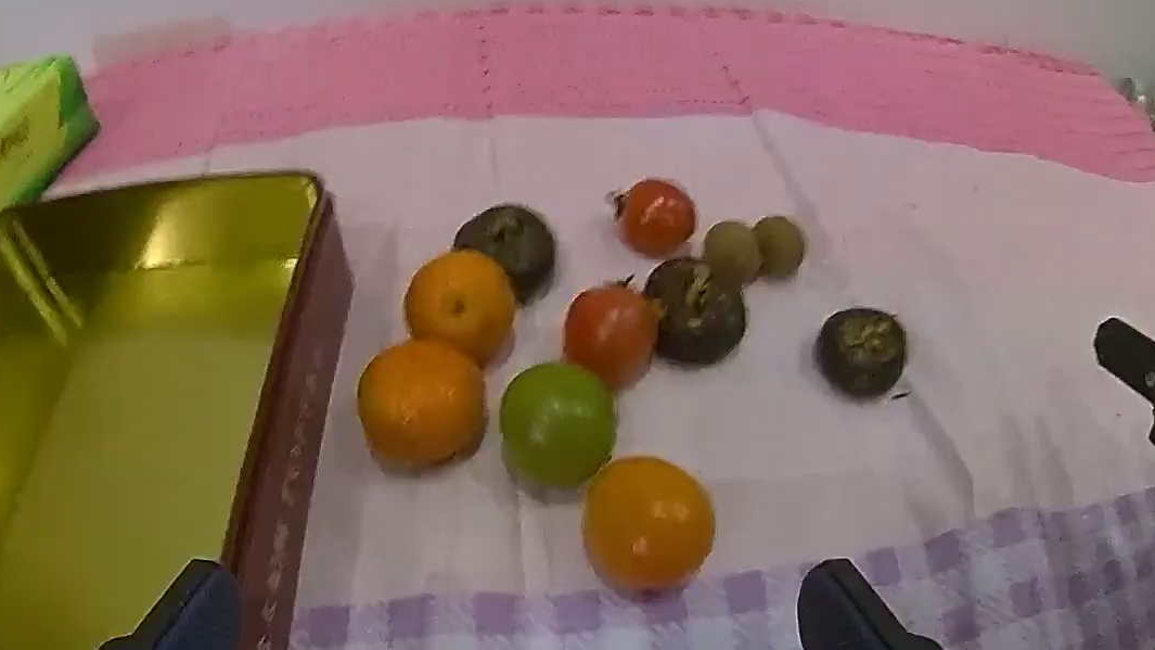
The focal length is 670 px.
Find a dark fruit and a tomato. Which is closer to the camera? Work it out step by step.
Dark fruit: at (510, 233), depth ≈ 22.6 cm
Tomato: at (606, 336), depth ≈ 19.6 cm
Comparison: 19.6 < 22.6
Answer: tomato
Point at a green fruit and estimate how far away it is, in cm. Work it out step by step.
Pixel: (557, 410)
Endpoints: (558, 362), (558, 487)
Size in pixels = 487 − 362 = 125 px
Physical size ≈ 3.3 cm
Depth = focal length × physical size ÷ size in pixels = 670 × 3.3 ÷ 125 = 17.7 cm
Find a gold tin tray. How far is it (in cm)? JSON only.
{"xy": [105, 405], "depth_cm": 21.6}
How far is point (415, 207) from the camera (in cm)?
27.2
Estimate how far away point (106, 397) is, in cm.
21.8
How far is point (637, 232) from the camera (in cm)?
24.3
